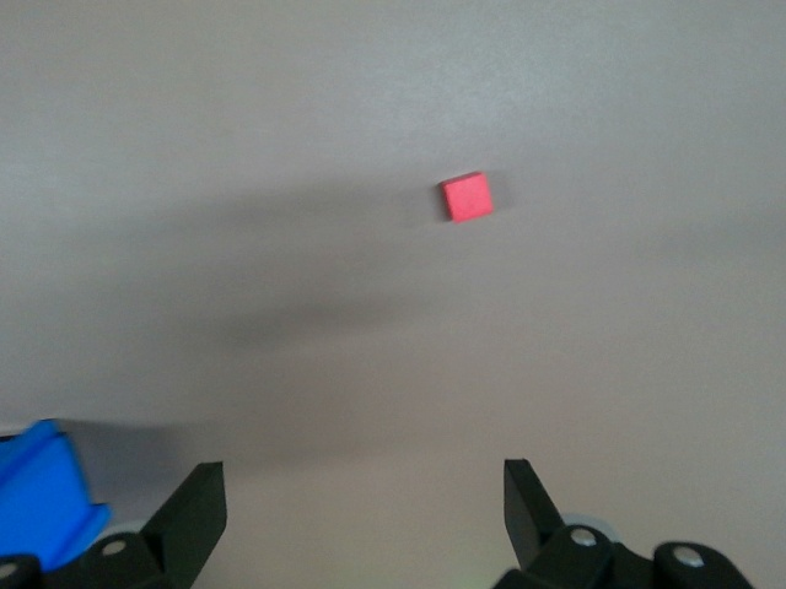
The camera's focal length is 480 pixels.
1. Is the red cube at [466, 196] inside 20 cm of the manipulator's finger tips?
no
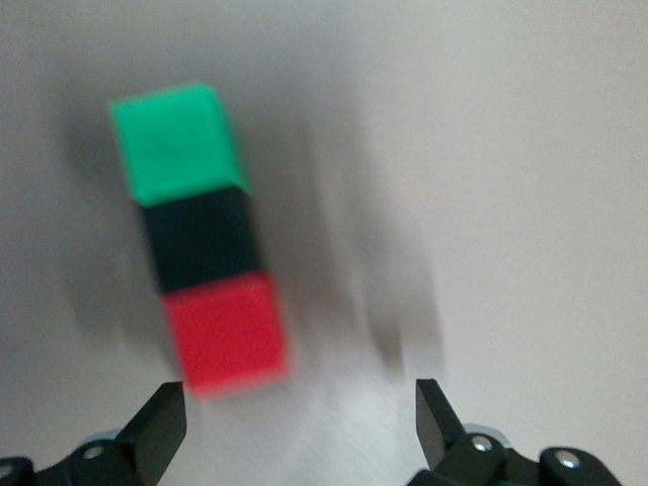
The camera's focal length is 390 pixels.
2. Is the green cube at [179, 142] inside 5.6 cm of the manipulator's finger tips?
no
